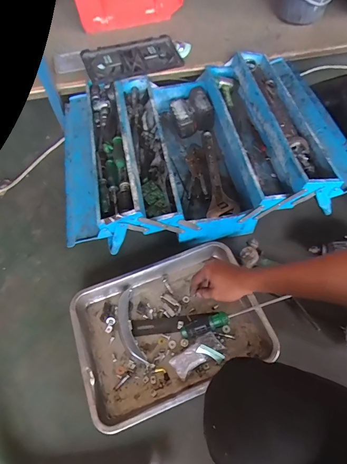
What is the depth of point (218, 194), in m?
0.886
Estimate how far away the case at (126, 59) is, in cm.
88.2
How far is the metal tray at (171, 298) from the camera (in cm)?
66.3
